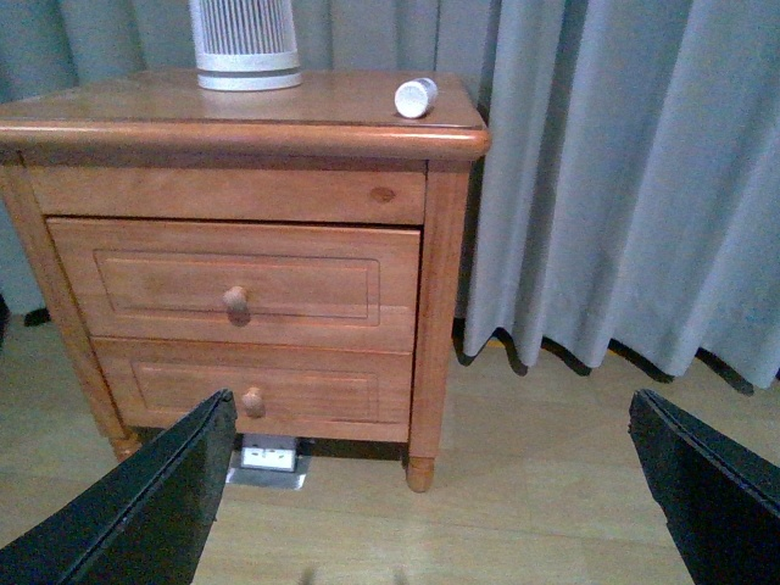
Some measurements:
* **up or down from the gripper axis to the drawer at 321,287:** down
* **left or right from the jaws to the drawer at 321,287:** left
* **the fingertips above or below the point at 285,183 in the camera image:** below
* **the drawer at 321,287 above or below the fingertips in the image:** above
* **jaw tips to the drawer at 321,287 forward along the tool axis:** 37.5cm
